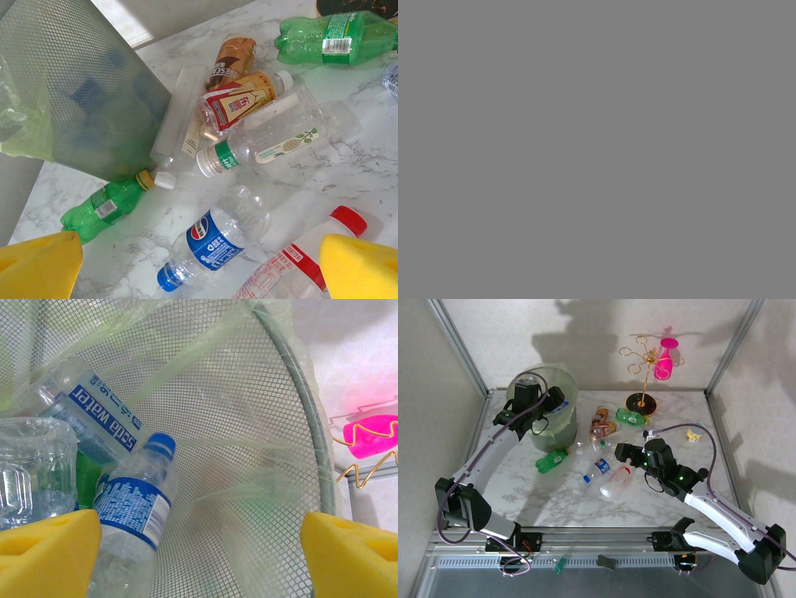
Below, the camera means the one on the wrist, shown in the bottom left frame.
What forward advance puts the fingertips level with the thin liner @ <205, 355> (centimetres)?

Along where the gripper points, the separation between its tips and the thin liner @ <205, 355> is 14.1 cm.

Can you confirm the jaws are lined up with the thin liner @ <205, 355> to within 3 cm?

no

